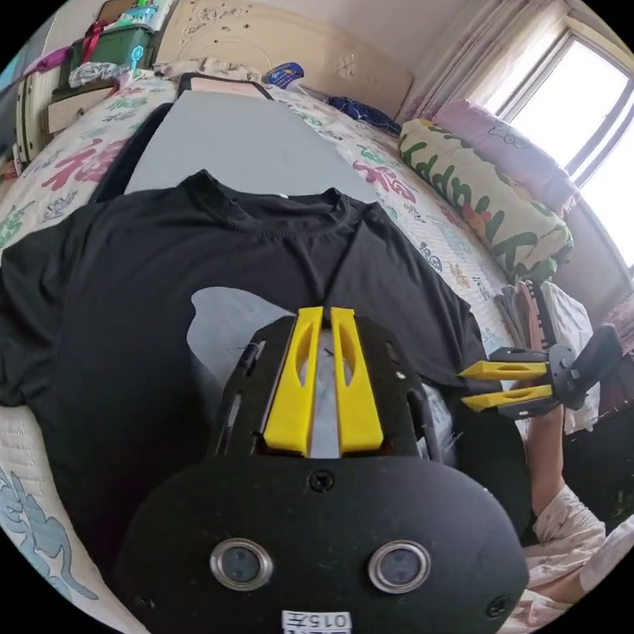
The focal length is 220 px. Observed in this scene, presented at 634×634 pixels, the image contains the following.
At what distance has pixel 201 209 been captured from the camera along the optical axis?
0.822 ft

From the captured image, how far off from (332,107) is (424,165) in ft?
3.054

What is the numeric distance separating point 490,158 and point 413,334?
1.174 metres

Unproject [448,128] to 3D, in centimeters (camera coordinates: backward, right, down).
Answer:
(-88.8, 77.5, -111.3)

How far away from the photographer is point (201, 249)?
239 millimetres

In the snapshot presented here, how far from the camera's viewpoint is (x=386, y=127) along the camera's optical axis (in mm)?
1470

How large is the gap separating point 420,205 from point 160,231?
0.758m

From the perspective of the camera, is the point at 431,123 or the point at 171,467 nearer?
the point at 171,467

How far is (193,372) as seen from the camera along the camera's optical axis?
0.591ft

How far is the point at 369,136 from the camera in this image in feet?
3.569

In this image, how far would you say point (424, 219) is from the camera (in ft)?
1.972

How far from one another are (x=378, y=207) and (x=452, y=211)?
728 millimetres

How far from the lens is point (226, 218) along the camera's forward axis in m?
0.264

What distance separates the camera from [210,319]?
20.9 cm

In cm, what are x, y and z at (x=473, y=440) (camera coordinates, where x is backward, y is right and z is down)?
(-24.5, 22.0, 18.0)

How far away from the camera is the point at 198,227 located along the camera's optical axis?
248mm

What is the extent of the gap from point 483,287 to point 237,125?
0.867m

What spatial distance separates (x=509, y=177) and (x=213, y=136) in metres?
1.206

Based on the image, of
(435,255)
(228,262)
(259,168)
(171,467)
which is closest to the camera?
(171,467)

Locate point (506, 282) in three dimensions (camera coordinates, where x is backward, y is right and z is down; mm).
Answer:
(-718, 788, -135)

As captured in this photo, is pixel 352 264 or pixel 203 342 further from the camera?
pixel 352 264

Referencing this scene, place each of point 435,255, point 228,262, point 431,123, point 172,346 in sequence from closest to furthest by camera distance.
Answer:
point 172,346, point 228,262, point 435,255, point 431,123

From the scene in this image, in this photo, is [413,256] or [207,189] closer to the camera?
[207,189]
